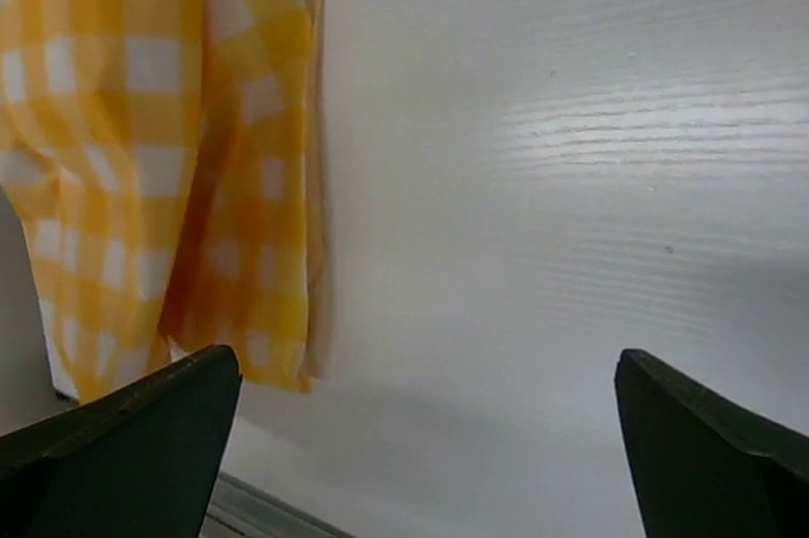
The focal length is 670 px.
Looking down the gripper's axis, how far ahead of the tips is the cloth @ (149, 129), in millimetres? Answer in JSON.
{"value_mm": 187}

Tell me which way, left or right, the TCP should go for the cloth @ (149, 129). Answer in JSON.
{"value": "left"}

